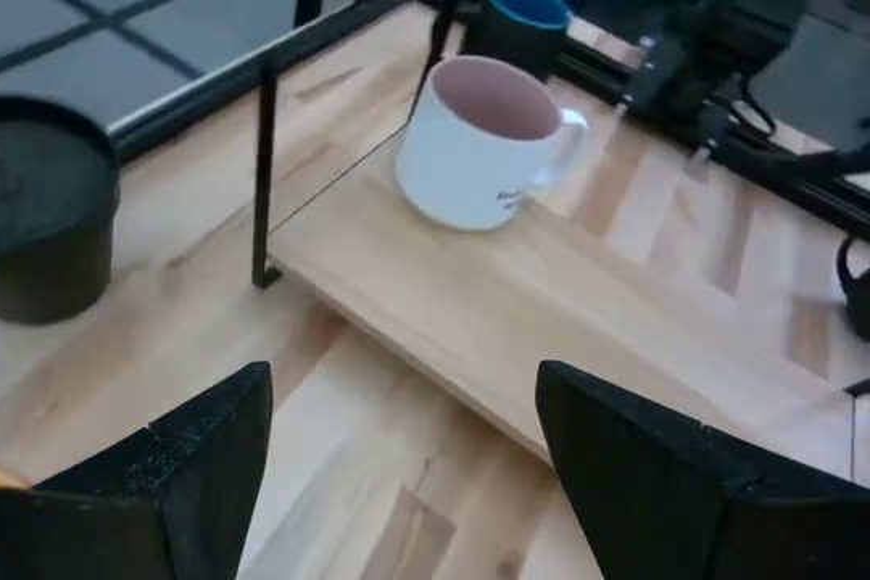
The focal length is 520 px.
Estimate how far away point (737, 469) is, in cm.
6.2
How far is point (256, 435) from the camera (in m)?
0.094
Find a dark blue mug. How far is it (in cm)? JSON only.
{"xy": [517, 33], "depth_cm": 49.5}
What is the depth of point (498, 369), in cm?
33.5
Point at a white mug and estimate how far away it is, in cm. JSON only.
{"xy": [492, 145], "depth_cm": 32.4}
